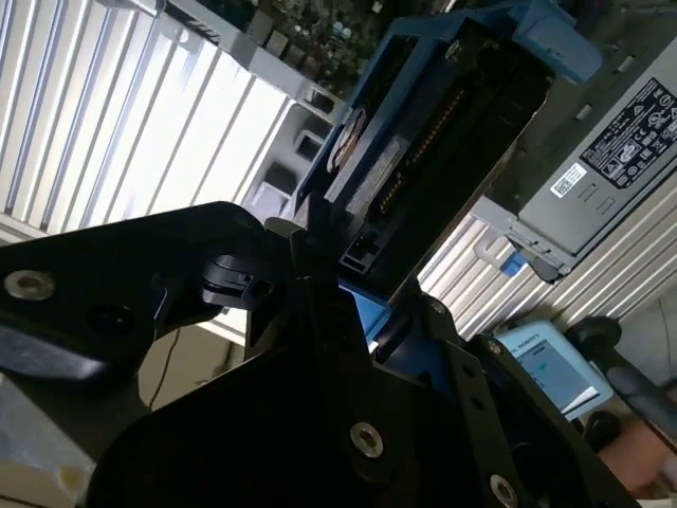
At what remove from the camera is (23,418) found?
60 millimetres

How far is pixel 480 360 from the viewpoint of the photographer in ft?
0.363

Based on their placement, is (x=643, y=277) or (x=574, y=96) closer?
(x=574, y=96)

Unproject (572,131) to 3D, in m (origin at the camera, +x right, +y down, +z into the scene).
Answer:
(0.176, -0.091, 0.310)

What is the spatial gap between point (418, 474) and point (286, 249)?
2.50 inches

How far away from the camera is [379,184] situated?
0.396 ft

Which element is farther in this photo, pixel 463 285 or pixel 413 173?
pixel 463 285

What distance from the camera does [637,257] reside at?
0.540m

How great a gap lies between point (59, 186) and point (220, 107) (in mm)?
217

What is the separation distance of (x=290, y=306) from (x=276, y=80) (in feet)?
0.706

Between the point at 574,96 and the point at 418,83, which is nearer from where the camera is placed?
the point at 418,83

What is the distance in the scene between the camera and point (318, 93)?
0.900ft

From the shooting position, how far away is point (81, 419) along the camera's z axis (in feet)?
0.199

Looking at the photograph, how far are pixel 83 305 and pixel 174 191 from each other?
449 mm

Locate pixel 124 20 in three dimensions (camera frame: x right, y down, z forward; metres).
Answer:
(-0.206, -0.224, 0.398)

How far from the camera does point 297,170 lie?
1.540ft

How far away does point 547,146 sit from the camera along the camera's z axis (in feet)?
1.076

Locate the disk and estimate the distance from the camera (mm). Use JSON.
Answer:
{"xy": [423, 139], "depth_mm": 113}
